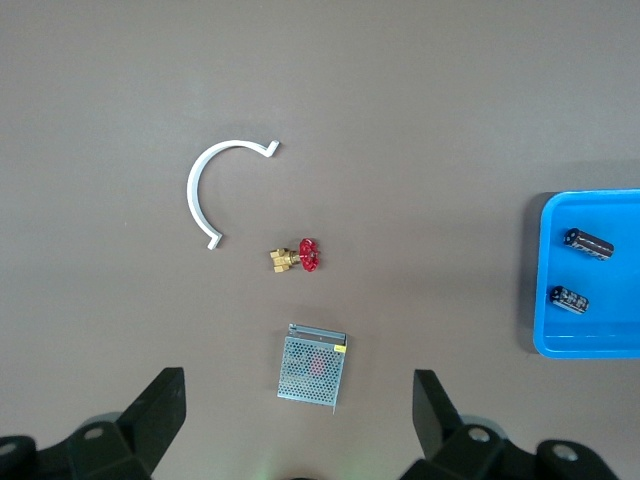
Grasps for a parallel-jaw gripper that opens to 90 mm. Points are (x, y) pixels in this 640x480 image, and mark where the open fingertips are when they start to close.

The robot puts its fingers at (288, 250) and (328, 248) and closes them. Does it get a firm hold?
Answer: Yes

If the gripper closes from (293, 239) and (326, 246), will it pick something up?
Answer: Yes

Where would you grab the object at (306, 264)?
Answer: [[295, 255], [322, 251]]

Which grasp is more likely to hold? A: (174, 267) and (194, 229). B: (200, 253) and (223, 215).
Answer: B

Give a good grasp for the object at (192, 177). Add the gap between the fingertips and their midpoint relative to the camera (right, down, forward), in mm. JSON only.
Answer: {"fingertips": [[192, 161], [209, 172]], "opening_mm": 31, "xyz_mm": [-193, -122, 612]}

